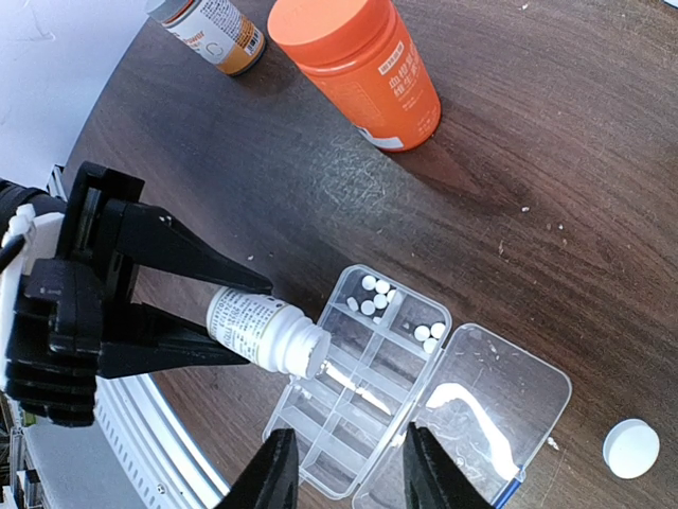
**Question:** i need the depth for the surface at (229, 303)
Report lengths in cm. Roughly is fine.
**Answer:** 16 cm

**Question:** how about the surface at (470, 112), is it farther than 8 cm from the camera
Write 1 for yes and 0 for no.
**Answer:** 1

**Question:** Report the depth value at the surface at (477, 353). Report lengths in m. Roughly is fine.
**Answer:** 0.17 m

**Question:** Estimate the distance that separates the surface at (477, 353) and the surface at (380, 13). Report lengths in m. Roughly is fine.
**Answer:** 0.16 m

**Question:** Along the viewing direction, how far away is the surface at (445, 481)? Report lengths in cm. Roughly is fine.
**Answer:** 6 cm

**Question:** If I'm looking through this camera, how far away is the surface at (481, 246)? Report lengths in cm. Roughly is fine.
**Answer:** 18 cm

